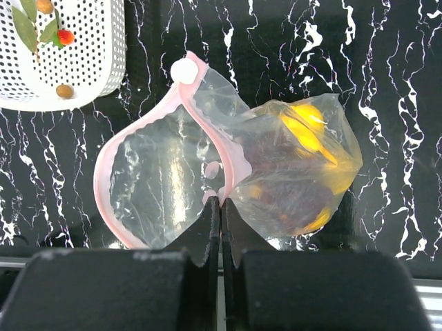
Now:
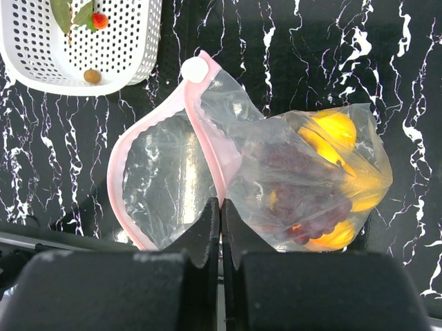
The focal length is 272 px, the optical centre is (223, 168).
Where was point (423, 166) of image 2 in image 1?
[381, 141]
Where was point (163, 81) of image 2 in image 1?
[134, 89]
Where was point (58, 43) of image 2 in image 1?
[26, 62]
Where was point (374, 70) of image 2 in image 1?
[327, 59]
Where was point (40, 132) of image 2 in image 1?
[18, 151]
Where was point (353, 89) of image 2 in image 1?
[311, 78]
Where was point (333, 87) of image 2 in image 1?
[292, 78]
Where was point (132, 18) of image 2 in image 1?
[98, 31]
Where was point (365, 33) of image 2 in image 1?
[315, 26]
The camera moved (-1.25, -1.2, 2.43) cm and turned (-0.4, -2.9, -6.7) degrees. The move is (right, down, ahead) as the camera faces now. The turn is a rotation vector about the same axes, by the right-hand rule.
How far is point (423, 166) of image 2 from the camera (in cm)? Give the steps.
In image 1: (381, 141)
Lens distortion: small
Without the rotation = (381, 141) rotated by (0.4, 2.9, 6.7) degrees = (402, 158)
Parallax in x = 402 - 423 = -21 px
Pixels from centre = 402 - 223 = 179 px
Depth = (focal length * move right - pixels from centre * move ahead) / parallax = (272 * (-1.25) - 179 * 2.43) / (-21) = (-340 - 434.97) / (-21) = -774.97 / (-21) = 36.9 cm
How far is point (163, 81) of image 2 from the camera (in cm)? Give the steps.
In image 1: (134, 89)
Lens distortion: small
Without the rotation = (134, 89) rotated by (0.4, 2.9, 6.7) degrees = (159, 79)
Parallax in x = 159 - 163 = -4 px, too small to triangulate
Depth: about 43.5 cm
